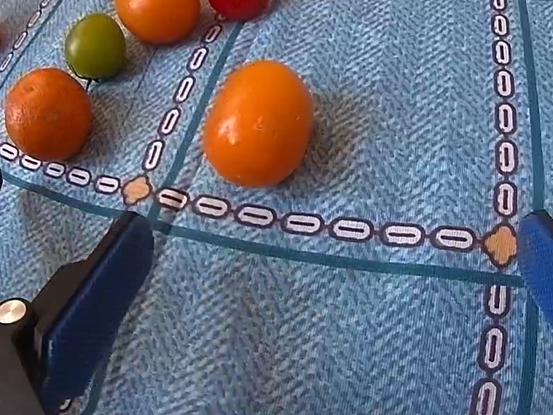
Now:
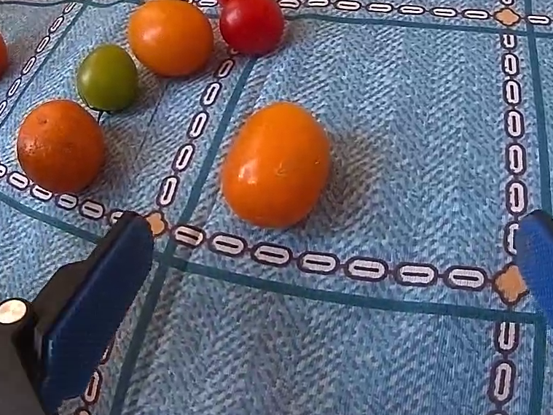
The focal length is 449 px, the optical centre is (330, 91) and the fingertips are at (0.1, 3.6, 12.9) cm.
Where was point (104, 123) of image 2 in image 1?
[92, 92]
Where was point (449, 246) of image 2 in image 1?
[437, 206]
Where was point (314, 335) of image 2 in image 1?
[297, 298]
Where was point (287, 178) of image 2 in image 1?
[267, 134]
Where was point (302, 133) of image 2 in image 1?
[284, 91]
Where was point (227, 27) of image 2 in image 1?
out of view
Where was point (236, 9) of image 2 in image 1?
out of view
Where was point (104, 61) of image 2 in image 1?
[92, 30]
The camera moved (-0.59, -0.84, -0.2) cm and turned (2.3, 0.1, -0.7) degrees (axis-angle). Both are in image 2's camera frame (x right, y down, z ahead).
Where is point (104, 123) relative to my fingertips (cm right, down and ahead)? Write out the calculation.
Match in image 1: (92, 92)
Lens distortion: too large to triangulate
Depth by eye ≈ 18.9 cm
Right of the camera ≈ -10.5 cm
Down from the camera ≈ 1.5 cm
Offset = (right, down, depth) - fingertips = (-10.5, 1.5, 18.9) - (0.1, 3.6, 12.9) = (-10.6, -2.1, 6.0) cm
Between the fingers? no
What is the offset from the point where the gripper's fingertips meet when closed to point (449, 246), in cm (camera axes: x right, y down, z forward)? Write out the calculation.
Match in image 1: (437, 206)
Lens distortion: too large to triangulate
Depth by eye ≈ 13.7 cm
Right of the camera ≈ 3.9 cm
Down from the camera ≈ 5.1 cm
Offset = (right, down, depth) - fingertips = (3.9, 5.1, 13.7) - (0.1, 3.6, 12.9) = (3.8, 1.5, 0.8) cm
Between the fingers? maybe
